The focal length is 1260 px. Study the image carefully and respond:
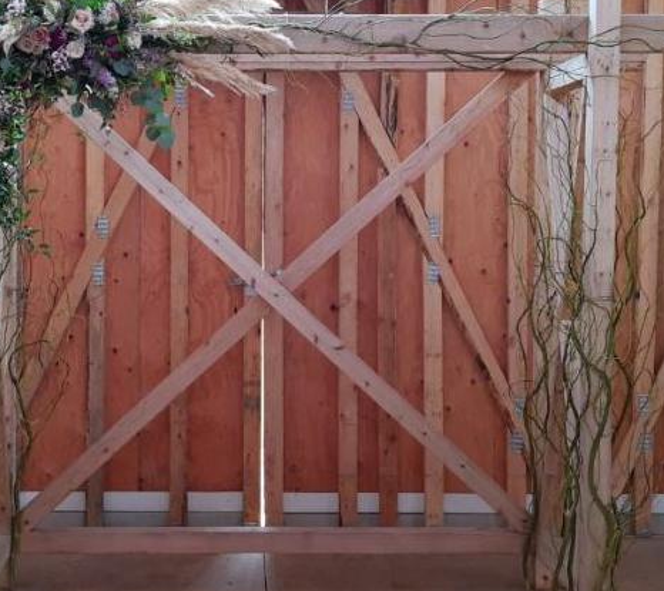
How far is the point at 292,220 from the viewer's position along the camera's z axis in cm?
609

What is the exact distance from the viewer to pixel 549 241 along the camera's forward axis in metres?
4.88

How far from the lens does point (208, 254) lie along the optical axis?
20.0 feet

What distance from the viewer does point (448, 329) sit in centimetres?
613

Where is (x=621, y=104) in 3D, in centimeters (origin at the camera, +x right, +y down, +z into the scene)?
(140, -92, 613)

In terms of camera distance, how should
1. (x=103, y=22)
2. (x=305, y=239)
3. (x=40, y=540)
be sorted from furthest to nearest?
(x=305, y=239) → (x=40, y=540) → (x=103, y=22)

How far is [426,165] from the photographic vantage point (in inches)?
205

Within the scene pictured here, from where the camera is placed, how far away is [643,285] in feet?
20.1

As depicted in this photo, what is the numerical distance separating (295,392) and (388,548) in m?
1.20

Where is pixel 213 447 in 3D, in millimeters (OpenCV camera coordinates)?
(-582, 745, 6154)

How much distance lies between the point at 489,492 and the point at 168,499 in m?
1.70

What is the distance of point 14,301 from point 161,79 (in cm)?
122

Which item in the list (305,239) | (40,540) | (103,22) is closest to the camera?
(103,22)

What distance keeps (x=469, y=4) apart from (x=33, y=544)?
3019 millimetres

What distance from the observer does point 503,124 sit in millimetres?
6108

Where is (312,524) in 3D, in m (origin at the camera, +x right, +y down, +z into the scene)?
(-0.09, 1.13, 6.21)

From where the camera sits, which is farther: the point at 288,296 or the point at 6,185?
the point at 288,296

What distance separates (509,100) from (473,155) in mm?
313

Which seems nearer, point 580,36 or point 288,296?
point 580,36

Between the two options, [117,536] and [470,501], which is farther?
[470,501]

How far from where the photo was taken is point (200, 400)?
6127mm

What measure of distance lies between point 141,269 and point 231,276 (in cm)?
44

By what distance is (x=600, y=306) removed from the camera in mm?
4455
